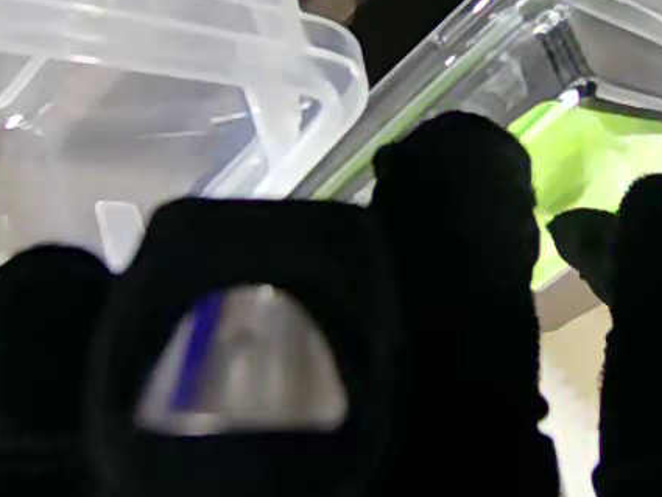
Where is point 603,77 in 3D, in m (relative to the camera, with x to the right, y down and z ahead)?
(0.065, -0.040, 0.194)

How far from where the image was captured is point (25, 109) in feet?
0.719

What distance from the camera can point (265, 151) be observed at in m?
0.157

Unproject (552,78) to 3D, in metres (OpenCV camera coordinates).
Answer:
(0.051, -0.039, 0.189)

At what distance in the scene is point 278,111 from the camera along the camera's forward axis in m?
0.150

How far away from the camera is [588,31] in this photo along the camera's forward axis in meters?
0.193

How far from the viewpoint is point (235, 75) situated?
0.121m

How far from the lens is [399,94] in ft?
0.660

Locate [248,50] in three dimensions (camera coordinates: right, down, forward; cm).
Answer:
(-1.2, -2.8, 12.0)

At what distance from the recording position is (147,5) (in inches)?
4.34

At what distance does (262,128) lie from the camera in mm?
155

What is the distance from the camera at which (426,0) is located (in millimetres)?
212
